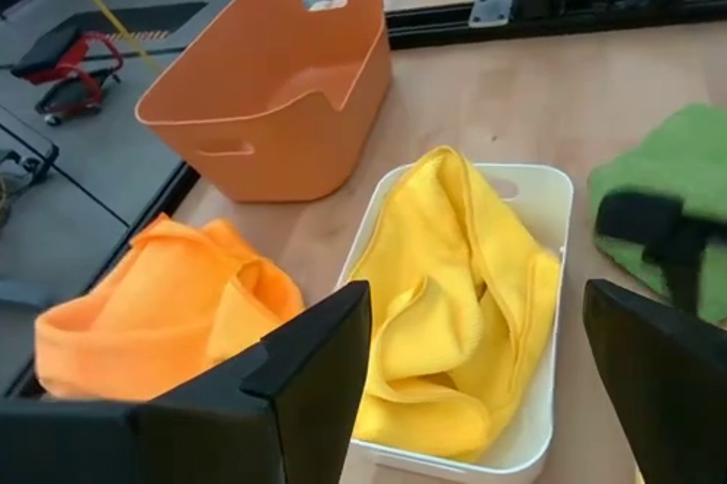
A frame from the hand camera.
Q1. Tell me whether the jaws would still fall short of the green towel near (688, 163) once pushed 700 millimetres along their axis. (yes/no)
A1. No

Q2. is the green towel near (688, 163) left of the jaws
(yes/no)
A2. No

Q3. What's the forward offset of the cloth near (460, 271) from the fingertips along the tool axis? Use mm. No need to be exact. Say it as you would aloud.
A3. One hundred sixty millimetres

